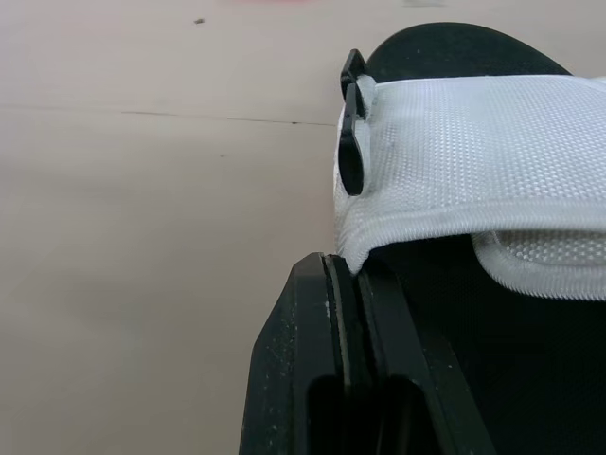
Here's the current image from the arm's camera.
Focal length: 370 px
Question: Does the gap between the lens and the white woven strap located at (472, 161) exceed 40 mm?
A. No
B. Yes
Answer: B.

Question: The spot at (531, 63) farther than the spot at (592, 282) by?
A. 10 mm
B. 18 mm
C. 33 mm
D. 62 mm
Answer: D.

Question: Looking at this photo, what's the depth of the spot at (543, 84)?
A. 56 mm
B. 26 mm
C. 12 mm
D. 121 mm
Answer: D.

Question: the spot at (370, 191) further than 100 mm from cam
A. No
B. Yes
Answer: A.

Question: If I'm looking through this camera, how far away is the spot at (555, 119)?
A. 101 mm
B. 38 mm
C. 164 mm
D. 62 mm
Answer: A.

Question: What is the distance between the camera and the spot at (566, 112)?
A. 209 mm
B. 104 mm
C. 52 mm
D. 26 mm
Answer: B.

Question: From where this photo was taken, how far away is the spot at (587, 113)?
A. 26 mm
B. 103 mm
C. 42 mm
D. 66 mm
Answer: B.

